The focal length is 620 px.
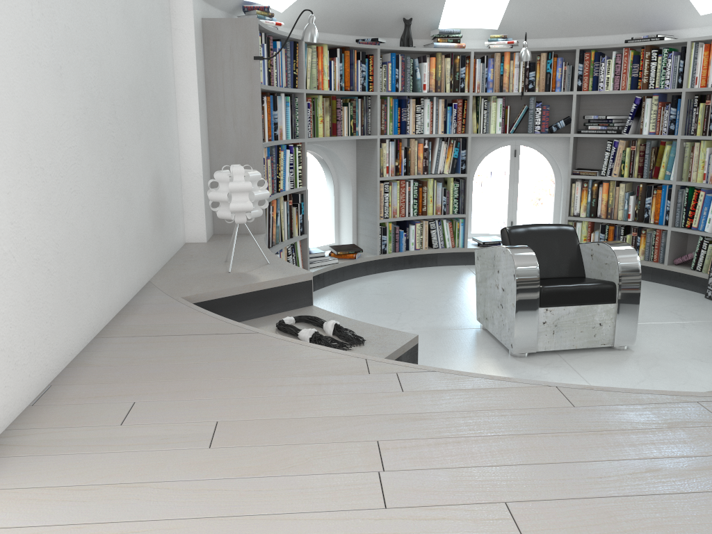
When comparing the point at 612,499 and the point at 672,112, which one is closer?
the point at 612,499

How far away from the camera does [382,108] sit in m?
5.60

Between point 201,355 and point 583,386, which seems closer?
point 583,386

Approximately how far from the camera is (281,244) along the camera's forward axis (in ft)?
15.3

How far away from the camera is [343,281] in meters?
5.53

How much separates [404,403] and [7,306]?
1065 mm

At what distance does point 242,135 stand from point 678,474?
3.23 metres

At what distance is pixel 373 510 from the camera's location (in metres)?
1.23

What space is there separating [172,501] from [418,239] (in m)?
4.85

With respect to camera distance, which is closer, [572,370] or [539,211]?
[572,370]

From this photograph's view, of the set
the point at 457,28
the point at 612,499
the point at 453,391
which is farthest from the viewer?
the point at 457,28

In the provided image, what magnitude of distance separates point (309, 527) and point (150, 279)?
203 cm

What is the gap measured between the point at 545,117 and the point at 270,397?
188 inches

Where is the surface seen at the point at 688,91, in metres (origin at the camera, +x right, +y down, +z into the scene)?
(2.70, -1.28, 5.01)

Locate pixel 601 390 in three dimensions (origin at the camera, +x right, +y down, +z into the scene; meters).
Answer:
(0.70, 0.40, 1.75)

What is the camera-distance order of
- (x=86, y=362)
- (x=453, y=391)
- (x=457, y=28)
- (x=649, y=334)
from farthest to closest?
(x=457, y=28), (x=649, y=334), (x=86, y=362), (x=453, y=391)

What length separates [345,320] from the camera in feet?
9.51

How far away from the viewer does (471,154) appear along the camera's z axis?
622cm

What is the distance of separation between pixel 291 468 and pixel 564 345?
282cm

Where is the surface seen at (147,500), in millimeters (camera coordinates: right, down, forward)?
(-426, 517, 1262)

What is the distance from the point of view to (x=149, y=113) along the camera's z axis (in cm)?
303

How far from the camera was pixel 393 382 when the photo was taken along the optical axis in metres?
1.82

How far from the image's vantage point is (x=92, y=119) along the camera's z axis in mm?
2230
